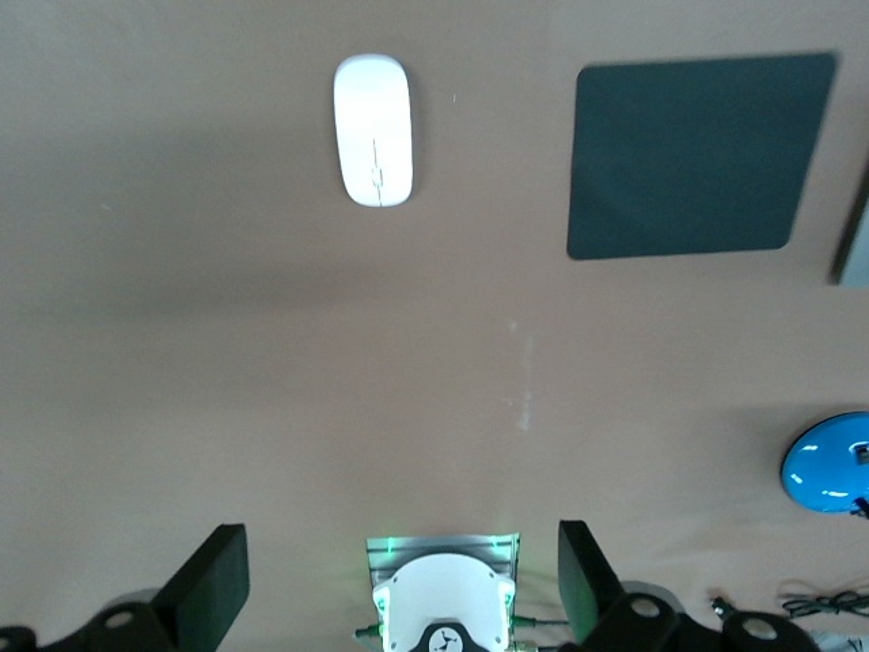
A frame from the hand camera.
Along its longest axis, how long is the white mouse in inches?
4.5 inches.
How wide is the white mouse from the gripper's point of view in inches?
2.3 inches.
